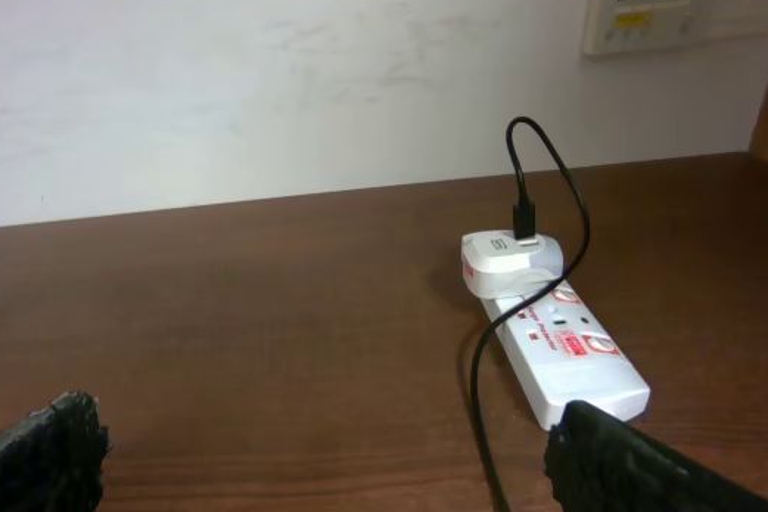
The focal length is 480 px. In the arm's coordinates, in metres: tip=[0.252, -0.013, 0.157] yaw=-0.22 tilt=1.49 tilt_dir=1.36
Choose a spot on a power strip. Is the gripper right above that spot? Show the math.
Power strip: pixel (569, 363)
Where the gripper would land: below the picture
Error right in the picture ≈ 0.130 m
Error up in the picture ≈ 0.155 m
Picture right, in the arm's axes = (cos(yaw), sin(yaw)) = (cos(-0.22), sin(-0.22)) = (0.976, -0.218)
Picture up, in the arm's axes = (-sin(yaw), cos(yaw)) = (0.218, 0.976)
Move = error right * picture right + error up * picture up = 0.130 * (0.976, -0.218) + 0.155 * (0.218, 0.976) = (0.161, 0.123) m
Goal = tip + move = (0.252, -0.013) + (0.161, 0.123) = (0.413, 0.110) m
Length of the move = sqrt(0.161^2 + 0.123^2) = 0.203 m
Lined up (within 0.02 m)? 0.203 >= 0.02, so no
